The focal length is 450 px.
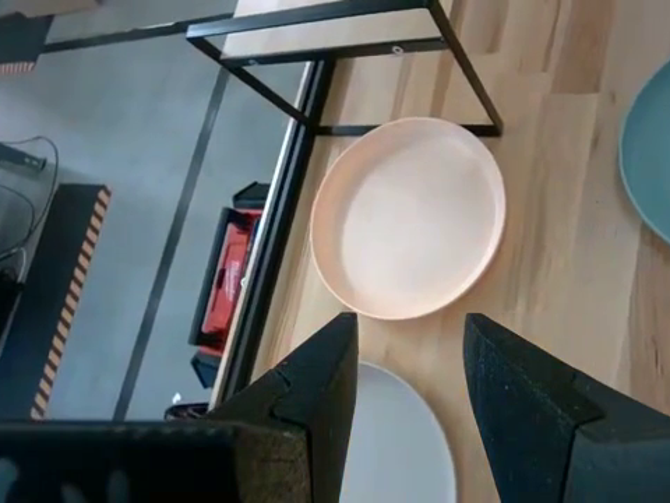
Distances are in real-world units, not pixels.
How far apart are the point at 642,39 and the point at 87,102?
9.428ft

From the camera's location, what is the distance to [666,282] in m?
0.292

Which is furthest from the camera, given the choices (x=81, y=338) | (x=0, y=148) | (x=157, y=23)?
(x=0, y=148)

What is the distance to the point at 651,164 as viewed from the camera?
12.22 inches

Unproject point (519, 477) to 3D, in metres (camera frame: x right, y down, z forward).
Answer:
(0.031, 0.038, 0.073)

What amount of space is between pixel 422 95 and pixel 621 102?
0.584 ft

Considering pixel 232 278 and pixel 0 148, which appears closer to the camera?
pixel 232 278

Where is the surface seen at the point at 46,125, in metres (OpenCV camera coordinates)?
(-1.684, -0.742, 2.800)

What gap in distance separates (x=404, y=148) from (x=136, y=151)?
212.7cm

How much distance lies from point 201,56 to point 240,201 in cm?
132.0

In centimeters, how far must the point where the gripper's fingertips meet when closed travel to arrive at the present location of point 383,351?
29.6

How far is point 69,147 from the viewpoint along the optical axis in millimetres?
2603

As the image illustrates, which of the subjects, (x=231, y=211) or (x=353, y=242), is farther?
(x=231, y=211)

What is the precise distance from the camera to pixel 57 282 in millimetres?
2282

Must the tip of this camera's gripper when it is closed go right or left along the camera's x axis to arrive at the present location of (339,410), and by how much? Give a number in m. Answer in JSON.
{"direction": "left", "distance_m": 0.019}

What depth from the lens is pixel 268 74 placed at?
1.878 m

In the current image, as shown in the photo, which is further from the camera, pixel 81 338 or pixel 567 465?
pixel 81 338

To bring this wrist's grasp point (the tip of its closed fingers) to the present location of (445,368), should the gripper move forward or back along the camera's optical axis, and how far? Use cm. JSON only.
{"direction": "forward", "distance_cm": 25.3}

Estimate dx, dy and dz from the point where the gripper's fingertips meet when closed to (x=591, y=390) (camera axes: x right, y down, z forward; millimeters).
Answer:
(19, 1, -43)

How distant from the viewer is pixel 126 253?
210.0 centimetres

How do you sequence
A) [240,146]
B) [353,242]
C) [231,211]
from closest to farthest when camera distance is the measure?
[353,242]
[231,211]
[240,146]

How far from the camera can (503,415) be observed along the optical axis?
3.11 inches

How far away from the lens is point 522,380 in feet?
0.232

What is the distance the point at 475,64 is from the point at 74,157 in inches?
104.09

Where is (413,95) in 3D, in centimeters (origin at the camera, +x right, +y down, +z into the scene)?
(7.9, -15.5, 44.6)

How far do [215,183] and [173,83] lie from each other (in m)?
0.698

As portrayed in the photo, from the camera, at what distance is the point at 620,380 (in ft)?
0.963
